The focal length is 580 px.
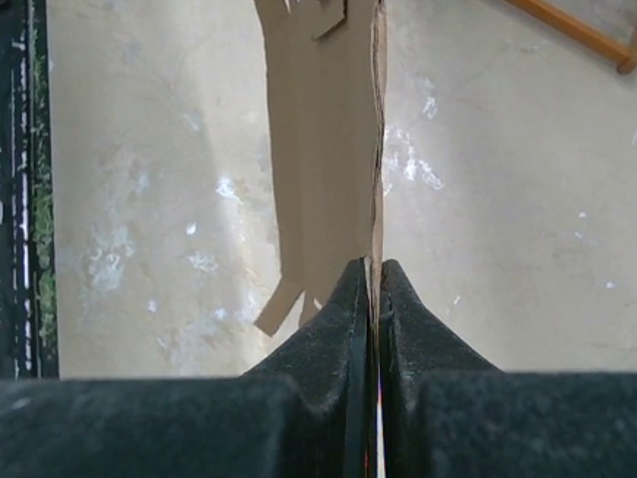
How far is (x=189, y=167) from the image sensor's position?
520 mm

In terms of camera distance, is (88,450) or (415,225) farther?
(415,225)

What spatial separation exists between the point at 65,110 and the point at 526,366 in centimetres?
46.5

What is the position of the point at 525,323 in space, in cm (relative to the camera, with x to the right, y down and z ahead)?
(18.4, 7.6, 49.8)

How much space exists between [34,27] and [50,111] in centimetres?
9.0

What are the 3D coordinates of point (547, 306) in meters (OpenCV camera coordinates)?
(0.207, 0.061, 0.504)

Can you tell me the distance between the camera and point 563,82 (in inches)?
22.70

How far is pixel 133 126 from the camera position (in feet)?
1.732

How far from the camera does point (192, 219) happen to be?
50.6cm

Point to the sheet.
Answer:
[329, 89]

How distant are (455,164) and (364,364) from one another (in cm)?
47.7

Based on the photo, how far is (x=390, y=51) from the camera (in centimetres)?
57.3

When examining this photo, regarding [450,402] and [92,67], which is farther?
[92,67]

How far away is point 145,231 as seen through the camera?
19.71 inches

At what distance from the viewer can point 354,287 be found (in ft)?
0.409

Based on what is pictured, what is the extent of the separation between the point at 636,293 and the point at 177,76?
1.565 ft

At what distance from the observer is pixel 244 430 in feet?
0.113

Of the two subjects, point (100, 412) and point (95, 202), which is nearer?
point (100, 412)
